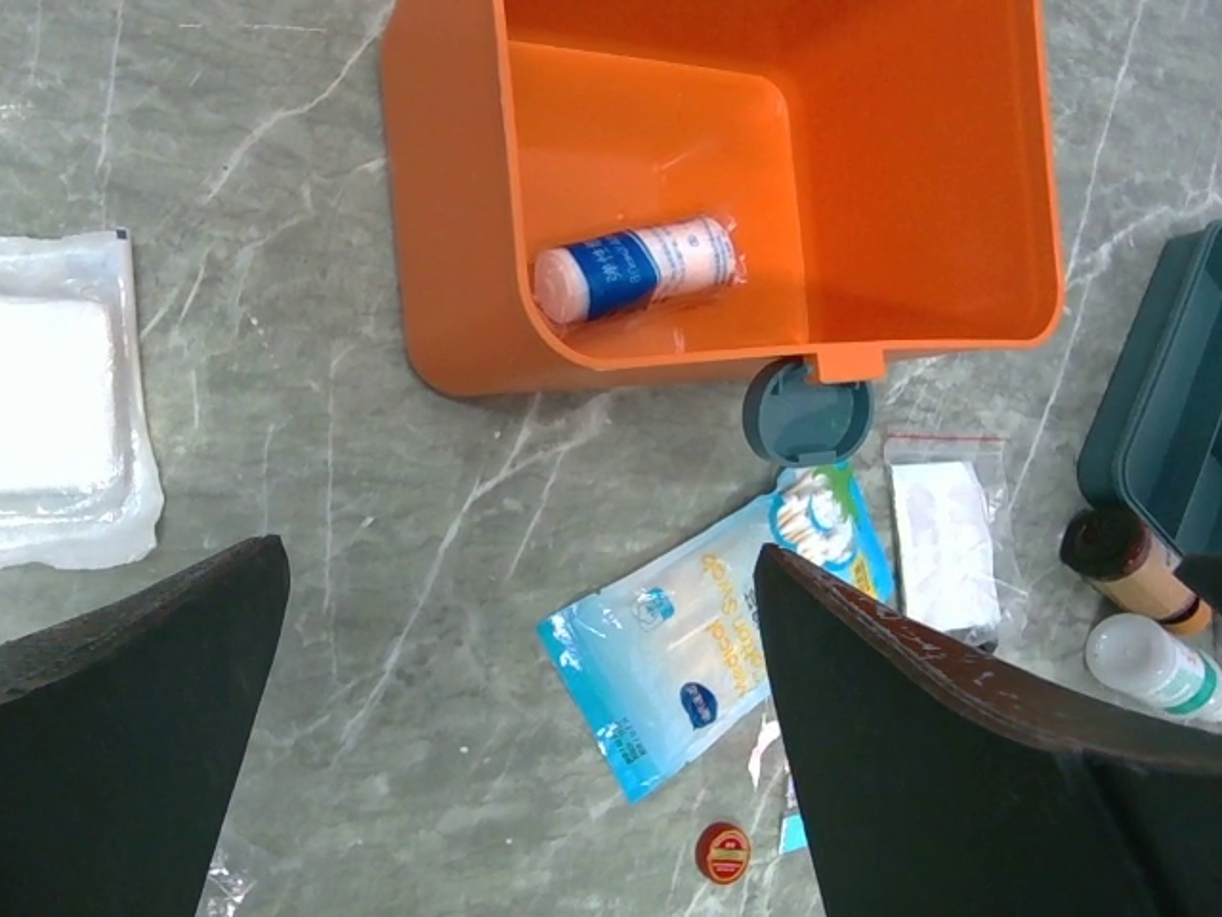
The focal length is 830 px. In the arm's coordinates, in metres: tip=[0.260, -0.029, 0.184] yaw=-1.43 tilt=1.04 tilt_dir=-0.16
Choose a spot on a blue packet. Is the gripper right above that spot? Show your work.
Blue packet: at (652, 644)
Spot straight below the gripper: (327, 542)
Error right in the picture ~ 0.136 m
Error up in the picture ~ -0.044 m
Picture right, in the arm's axes = (cos(yaw), sin(yaw)) = (cos(-1.43), sin(-1.43)) = (0.140, -0.990)
Picture up, in the arm's axes = (-sin(yaw), cos(yaw)) = (0.990, 0.140)
Move = error right * picture right + error up * picture up = 0.136 * (0.140, -0.990) + (-0.044) * (0.990, 0.140) = (-0.025, -0.141) m
Goal = tip + move = (0.260, -0.029) + (-0.025, -0.141) = (0.235, -0.170) m
Length of the move = sqrt((-0.025)**2 + (-0.141)**2) = 0.143 m
Lined up (within 0.02 m)? 0.143 >= 0.02, so no
